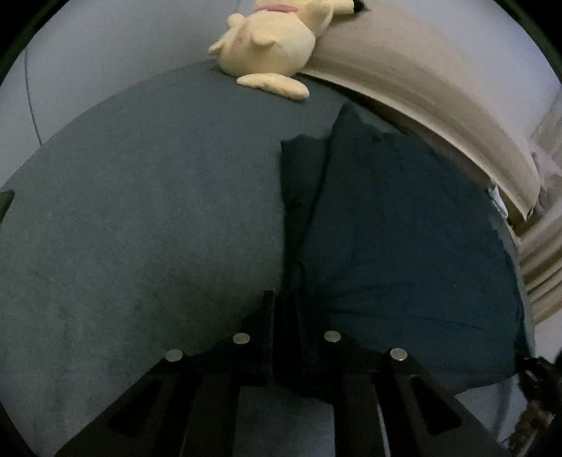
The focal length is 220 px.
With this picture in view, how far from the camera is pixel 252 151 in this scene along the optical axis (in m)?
0.19

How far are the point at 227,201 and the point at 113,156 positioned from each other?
12.0 centimetres

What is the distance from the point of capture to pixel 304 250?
131mm

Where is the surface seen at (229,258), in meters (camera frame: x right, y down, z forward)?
(-0.032, 0.011, 0.130)

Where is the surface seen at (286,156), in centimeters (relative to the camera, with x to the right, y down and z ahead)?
(0.4, -7.4, 18.4)

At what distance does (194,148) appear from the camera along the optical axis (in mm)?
170

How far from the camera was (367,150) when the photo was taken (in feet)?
0.68

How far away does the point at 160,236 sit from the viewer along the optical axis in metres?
0.12

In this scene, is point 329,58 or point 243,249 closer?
point 243,249

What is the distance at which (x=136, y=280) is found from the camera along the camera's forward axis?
102mm

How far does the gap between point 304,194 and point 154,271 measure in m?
0.11

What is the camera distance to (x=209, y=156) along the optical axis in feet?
0.56

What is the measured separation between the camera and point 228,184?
0.16m

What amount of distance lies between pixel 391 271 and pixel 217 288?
118 mm

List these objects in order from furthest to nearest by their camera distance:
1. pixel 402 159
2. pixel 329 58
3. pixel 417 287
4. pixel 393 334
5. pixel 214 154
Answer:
1. pixel 329 58
2. pixel 402 159
3. pixel 214 154
4. pixel 417 287
5. pixel 393 334

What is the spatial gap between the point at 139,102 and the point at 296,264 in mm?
276

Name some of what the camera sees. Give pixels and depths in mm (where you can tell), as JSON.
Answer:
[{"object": "yellow plush toy", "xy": [270, 39]}, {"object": "grey-blue bed", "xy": [141, 211], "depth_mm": 124}, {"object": "large dark blue garment", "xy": [404, 239], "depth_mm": 160}, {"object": "white wall", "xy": [88, 53]}, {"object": "beige headboard", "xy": [422, 70]}]
